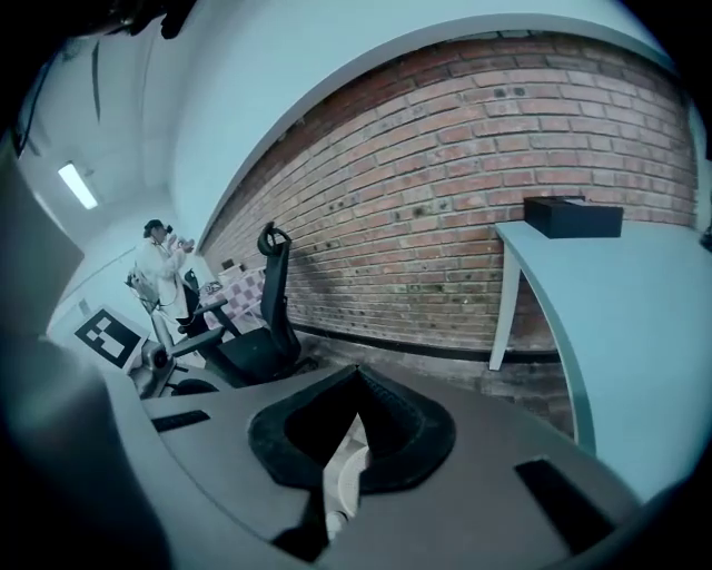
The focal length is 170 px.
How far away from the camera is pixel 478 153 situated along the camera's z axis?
1.301ft

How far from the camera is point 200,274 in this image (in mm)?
2722

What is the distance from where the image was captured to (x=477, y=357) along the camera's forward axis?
784mm

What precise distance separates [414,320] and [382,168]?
0.751m

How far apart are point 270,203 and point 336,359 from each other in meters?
1.192

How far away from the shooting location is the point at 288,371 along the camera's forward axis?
1.044 m

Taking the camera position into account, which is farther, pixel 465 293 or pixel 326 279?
pixel 326 279

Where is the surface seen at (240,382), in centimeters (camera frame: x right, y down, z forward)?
(-51.4, 43.3, 58.9)

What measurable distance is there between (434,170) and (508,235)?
33.1cm

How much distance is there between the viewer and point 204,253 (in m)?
2.491

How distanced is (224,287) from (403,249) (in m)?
1.393

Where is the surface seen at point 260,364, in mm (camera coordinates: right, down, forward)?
(-521, 432, 779)

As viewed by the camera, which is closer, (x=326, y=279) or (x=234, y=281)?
(x=326, y=279)

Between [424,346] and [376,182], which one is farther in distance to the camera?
[424,346]

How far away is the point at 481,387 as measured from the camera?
0.663m

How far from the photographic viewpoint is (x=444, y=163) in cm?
47.0

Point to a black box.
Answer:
(573, 217)

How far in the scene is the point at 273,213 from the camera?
1.013 metres
